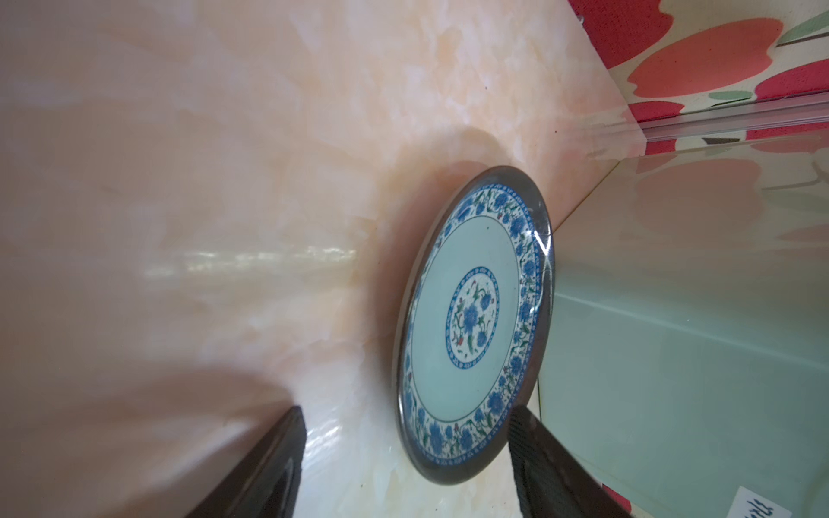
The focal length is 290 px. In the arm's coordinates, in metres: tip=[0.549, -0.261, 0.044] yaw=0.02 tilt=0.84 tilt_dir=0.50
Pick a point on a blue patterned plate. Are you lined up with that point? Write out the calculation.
Blue patterned plate: at (473, 326)
Where the gripper would land if it went straight down: (356, 386)
Error right in the image ≈ 0.077 m
Error up in the image ≈ 0.003 m
Image right, in the arm's axes = (cos(yaw), sin(yaw)) = (cos(0.02), sin(0.02)) = (1.000, 0.020)
Image up, in the arm's axes = (-sin(yaw), cos(yaw)) = (-0.020, 1.000)
Move = error right × image right + error up × image up = 0.077 × (1.000, 0.020) + 0.003 × (-0.020, 1.000) = (0.077, 0.005) m
New position = tip + move = (0.549, -0.261) + (0.077, 0.005) = (0.626, -0.256) m
Length of the move = √(0.077² + 0.005²) = 0.077 m
Lined up (within 0.02 m)? 0.077 ≥ 0.02, so no
